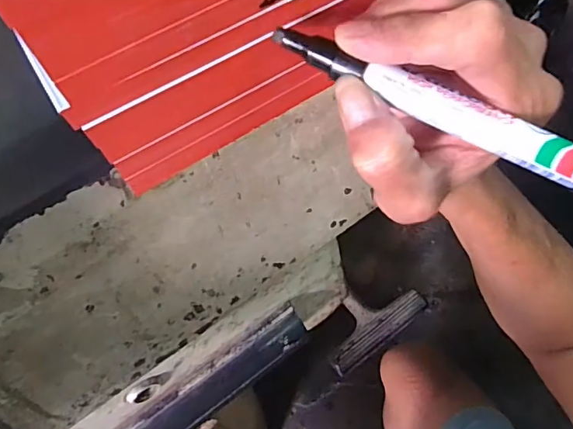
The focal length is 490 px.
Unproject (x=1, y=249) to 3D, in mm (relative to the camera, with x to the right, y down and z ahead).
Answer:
(-113, 14, 213)

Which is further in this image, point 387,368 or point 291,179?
point 387,368

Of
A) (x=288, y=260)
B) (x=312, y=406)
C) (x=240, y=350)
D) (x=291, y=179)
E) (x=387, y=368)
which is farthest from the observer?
(x=312, y=406)

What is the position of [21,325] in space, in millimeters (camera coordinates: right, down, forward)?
(-114, 48, 230)

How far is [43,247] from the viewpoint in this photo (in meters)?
0.220

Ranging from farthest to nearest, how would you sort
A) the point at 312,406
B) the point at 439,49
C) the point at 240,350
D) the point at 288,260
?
the point at 312,406, the point at 240,350, the point at 288,260, the point at 439,49

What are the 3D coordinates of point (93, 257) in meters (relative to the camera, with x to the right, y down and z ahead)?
(-0.085, 0.019, 0.232)

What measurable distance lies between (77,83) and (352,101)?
0.089m

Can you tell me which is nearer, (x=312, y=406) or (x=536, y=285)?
(x=536, y=285)

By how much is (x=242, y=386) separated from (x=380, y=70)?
0.277 meters

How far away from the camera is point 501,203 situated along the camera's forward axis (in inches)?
10.40

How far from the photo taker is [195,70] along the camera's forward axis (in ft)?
0.603

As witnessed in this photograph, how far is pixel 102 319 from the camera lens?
0.818ft

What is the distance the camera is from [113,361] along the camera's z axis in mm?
263

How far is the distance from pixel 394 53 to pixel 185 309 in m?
0.176

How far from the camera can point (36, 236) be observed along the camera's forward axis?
0.217 meters

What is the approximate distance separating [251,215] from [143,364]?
0.324 feet

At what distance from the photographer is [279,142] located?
0.254m

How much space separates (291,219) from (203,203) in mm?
53

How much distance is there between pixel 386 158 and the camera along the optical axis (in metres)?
0.165

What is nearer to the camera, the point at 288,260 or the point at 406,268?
the point at 288,260

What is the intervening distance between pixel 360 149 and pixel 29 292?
15.7 cm

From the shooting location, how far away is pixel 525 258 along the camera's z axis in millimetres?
294
